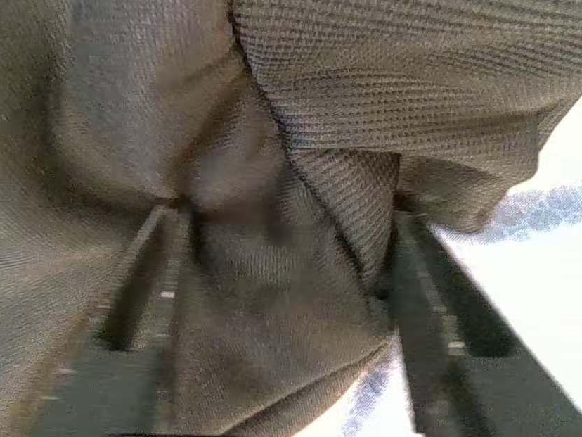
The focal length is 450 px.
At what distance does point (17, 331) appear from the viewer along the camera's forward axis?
0.428ft

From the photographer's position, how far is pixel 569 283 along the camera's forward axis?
0.134m

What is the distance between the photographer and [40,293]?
0.419ft

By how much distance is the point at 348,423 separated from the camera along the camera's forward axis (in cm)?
14.2

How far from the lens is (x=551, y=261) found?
132mm

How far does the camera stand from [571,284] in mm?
134

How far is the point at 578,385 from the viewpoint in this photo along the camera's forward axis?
142 millimetres

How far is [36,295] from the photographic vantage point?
129mm

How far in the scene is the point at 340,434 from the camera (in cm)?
14.2
